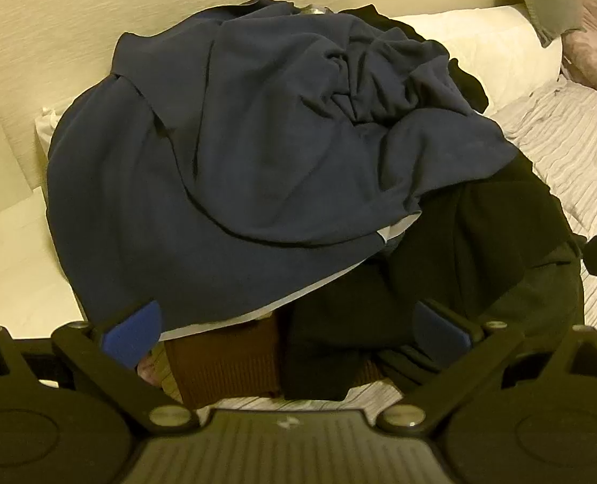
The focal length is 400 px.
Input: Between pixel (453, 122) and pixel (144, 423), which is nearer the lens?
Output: Pixel (144, 423)
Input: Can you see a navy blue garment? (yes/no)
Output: Yes
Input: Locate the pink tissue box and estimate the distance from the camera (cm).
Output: The camera can't see the pink tissue box from here.
